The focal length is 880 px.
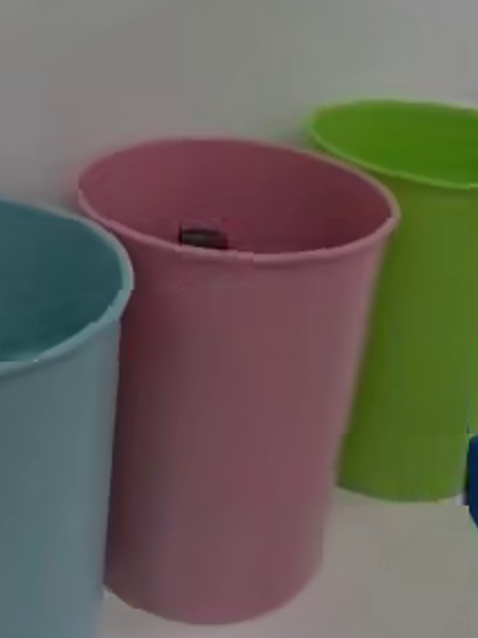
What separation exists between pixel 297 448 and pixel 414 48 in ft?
1.135

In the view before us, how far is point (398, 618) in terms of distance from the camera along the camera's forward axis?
0.510 meters

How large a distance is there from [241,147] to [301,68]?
0.329 ft

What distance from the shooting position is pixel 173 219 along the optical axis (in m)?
0.519

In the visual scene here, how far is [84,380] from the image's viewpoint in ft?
1.049

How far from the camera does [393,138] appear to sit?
62.9 cm

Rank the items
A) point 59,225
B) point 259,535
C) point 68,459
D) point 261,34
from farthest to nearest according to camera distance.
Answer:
point 261,34, point 259,535, point 59,225, point 68,459

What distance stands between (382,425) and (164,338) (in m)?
0.215

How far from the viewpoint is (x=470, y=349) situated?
547 mm

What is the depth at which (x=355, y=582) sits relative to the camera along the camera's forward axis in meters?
0.529

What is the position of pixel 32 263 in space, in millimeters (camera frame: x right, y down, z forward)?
(-98, -26, 411)

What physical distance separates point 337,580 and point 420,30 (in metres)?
0.387

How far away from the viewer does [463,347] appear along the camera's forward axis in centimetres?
54.4

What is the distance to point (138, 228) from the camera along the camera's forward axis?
0.503 metres

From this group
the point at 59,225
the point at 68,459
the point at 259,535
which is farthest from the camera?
the point at 259,535

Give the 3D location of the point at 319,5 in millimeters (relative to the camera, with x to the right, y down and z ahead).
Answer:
(53, -205, 567)

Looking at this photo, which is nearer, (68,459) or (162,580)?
(68,459)

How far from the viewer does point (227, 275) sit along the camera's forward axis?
37.9 cm

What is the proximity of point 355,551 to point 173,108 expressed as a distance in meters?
0.285

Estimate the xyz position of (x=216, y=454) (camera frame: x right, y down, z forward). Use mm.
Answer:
(-12, 64, 431)

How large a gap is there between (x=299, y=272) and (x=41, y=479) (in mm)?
140

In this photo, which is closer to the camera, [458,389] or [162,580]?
[162,580]
